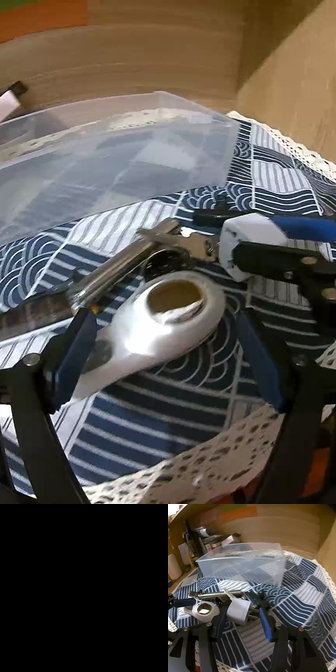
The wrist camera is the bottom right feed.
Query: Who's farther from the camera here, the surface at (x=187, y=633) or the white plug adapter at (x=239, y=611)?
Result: white plug adapter at (x=239, y=611)
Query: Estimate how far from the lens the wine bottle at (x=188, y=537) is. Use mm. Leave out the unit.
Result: 234
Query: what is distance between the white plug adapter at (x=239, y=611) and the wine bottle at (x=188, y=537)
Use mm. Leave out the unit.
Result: 415
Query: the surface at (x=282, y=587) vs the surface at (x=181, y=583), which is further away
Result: surface at (x=181, y=583)
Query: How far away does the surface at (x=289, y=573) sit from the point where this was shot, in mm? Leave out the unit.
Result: 235
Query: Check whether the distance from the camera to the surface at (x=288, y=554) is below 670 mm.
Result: yes
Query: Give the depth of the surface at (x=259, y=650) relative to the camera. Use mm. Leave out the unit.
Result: 93
